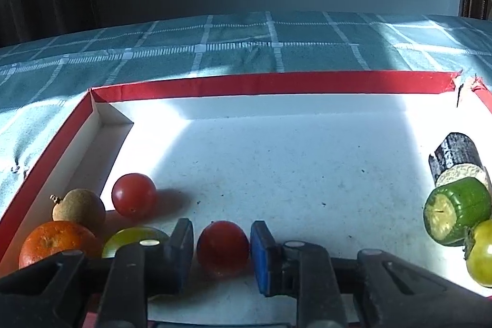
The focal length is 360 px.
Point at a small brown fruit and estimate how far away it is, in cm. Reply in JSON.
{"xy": [82, 206], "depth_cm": 17.6}
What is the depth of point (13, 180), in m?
0.24
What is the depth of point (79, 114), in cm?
25.3
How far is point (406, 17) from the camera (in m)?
0.50
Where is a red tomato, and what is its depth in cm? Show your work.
Location: (134, 193)
Edges: (125, 217), (143, 174)
Span in the image = sqrt((143 - 125)**2 + (217 - 174)**2) = 47 px
Actual span ~ 2.6 cm
Depth = focal length * actual span / span in the image = 360 * 2.6 / 47 = 19.9 cm
